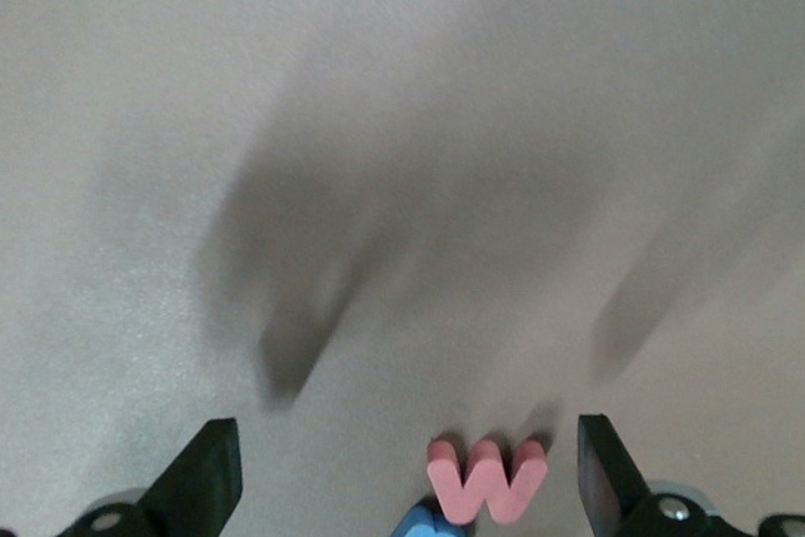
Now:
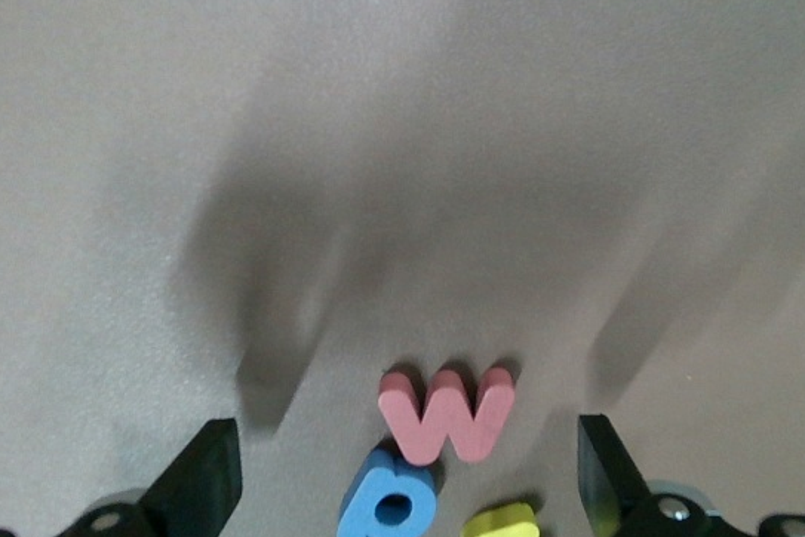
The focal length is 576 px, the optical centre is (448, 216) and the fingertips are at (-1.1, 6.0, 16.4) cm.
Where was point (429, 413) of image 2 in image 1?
[471, 480]
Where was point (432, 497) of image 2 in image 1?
out of view
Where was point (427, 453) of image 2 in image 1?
[465, 514]
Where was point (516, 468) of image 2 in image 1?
[540, 527]
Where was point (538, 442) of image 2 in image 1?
[562, 509]
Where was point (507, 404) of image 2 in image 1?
[540, 476]
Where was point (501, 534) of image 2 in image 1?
out of view
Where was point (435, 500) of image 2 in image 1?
out of view
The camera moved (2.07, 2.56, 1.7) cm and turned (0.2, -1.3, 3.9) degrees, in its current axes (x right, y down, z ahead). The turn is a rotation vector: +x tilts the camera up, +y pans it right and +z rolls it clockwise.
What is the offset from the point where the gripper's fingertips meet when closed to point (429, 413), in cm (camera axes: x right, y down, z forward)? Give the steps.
Same point in image 1: (471, 480)
Lens distortion: small
Corrected for the turn = (471, 480) rotated by (-0.2, 1.3, -3.9) degrees = (502, 480)
Shift in x = 502 - 429 = 73 px
Pixels from centre = 502 - 448 = 54 px
Depth = (focal length * move right - pixels from centre * move ahead) / shift = (576 * 2.07 - 54 * 1.7) / 73 = (1192.32 - 91.8) / 73 = 1100.52 / 73 = 15.1 cm
Right of the camera = (x - centre x) * depth / focal length = (429 - 448) * 15.1 / 576 = -0.5 cm
Down from the camera = (y - centre y) * depth / focal length = (413 - 216) * 15.1 / 576 = 5.2 cm
Offset = (right, down, depth) - fingertips = (-0.5, 5.2, 15.1) - (-1.1, 6.0, 16.4) = (0.6, -0.8, -1.3) cm
Between the fingers? yes
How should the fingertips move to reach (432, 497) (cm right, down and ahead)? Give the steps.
Same point in image 1: out of view, so can't triangulate
Depth by eye: about 15.6 cm
Right of the camera = (x - centre x) * depth / focal length = (432 - 448) * 15.6 / 576 = -0.4 cm
Down from the camera = (y - centre y) * depth / focal length = (497 - 216) * 15.6 / 576 = 7.6 cm
Offset = (right, down, depth) - fingertips = (-0.4, 7.6, 15.6) - (-1.1, 6.0, 16.4) = (0.7, 1.6, -0.8) cm
Between the fingers? maybe
